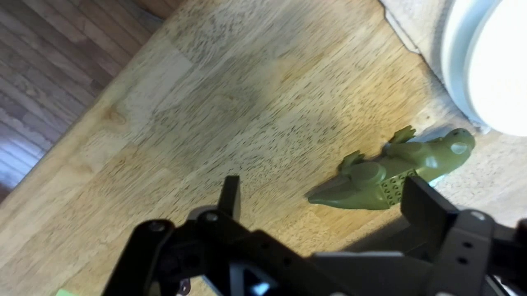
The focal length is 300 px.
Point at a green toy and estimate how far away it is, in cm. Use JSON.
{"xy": [429, 158], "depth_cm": 27.1}
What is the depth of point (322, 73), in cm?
27.3
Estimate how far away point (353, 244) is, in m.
0.379
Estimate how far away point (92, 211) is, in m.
0.325
